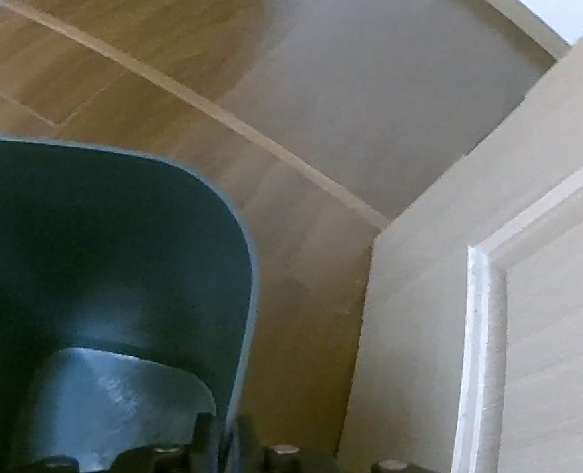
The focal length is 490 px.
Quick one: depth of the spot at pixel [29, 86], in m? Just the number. 0.600
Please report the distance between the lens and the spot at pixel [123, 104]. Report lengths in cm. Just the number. 64.0
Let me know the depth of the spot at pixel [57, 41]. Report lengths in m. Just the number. 0.665
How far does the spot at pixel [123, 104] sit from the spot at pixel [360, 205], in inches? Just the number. 14.4
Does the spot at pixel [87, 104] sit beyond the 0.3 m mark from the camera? yes
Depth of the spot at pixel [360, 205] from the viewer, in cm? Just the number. 70.3
